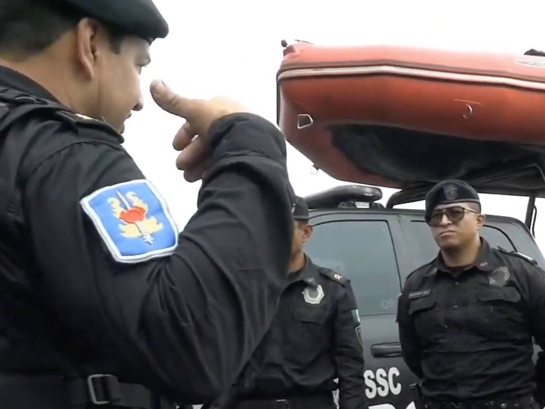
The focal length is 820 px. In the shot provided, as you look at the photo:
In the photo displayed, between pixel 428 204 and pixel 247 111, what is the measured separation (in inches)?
108

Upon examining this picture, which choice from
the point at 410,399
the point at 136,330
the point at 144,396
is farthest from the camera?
the point at 410,399

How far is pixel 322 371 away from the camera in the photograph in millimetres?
3692

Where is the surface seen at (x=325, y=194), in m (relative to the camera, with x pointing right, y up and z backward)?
(0.28, 0.05, -4.36)

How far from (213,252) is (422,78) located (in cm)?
362

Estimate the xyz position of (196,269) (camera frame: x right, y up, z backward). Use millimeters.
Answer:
(-97, -83, -1059)

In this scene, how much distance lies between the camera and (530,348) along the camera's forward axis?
3642 millimetres

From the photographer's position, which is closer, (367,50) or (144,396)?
(144,396)

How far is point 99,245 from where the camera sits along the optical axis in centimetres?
104

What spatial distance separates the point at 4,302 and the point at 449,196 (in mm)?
2975

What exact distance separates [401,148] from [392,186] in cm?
50

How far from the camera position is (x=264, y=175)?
1141 millimetres

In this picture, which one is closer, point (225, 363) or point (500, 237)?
point (225, 363)

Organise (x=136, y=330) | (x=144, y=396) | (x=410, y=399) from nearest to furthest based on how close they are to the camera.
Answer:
(x=136, y=330) → (x=144, y=396) → (x=410, y=399)

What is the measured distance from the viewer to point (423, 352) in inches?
147

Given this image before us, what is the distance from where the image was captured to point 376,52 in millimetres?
4557

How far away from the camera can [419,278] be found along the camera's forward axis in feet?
12.7

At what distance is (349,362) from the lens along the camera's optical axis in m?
3.66

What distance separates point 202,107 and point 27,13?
0.95 feet

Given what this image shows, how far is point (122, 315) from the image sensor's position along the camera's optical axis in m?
1.02

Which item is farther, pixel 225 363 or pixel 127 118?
pixel 127 118

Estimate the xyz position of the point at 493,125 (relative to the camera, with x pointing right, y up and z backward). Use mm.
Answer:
(1230, 437, -4567)

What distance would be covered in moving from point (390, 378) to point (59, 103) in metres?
3.08
